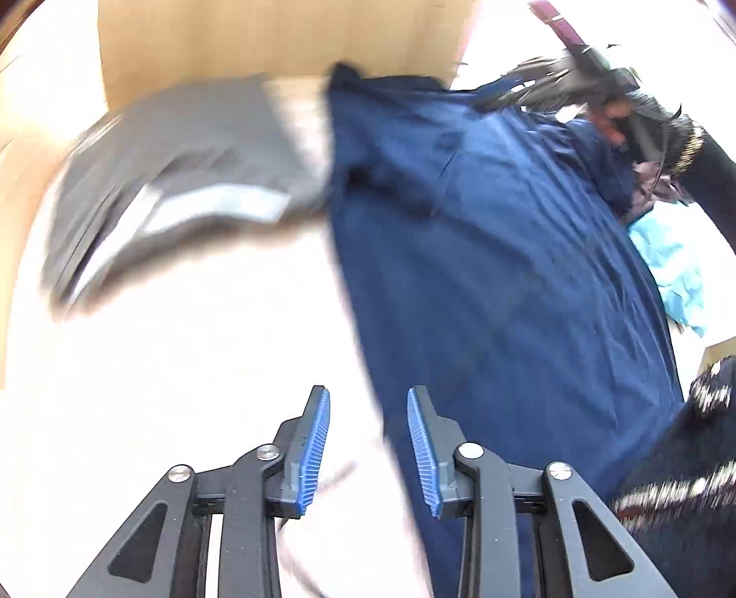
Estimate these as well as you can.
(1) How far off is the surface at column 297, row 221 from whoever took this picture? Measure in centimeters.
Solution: approximately 24cm
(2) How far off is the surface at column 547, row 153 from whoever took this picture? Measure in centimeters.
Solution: approximately 38cm
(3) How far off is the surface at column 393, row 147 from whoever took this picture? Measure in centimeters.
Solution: approximately 30cm
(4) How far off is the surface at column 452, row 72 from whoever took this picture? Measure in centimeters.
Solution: approximately 46cm
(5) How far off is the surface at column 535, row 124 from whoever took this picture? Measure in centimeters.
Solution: approximately 42cm
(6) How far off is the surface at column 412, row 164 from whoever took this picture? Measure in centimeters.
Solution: approximately 29cm
